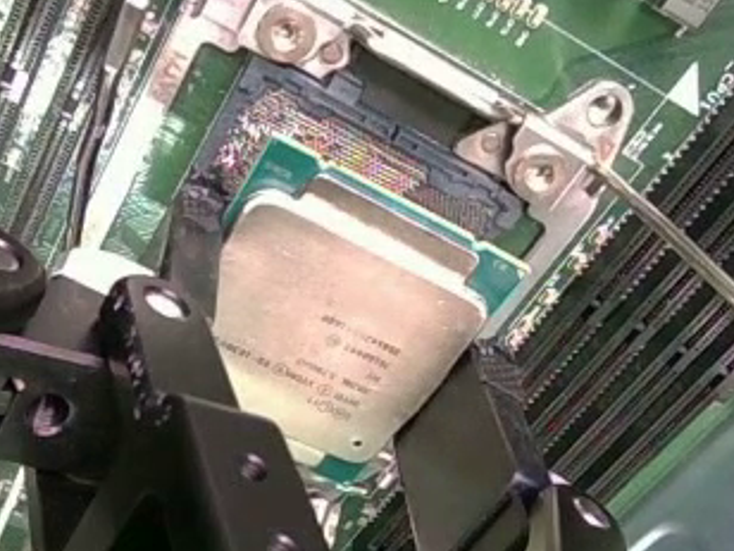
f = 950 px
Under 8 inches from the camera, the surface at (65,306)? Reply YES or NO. YES
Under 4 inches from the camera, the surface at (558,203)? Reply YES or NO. NO
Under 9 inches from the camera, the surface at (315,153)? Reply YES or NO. YES
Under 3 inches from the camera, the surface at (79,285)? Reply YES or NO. NO
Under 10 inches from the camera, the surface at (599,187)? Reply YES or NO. YES
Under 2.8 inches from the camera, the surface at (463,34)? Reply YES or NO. NO
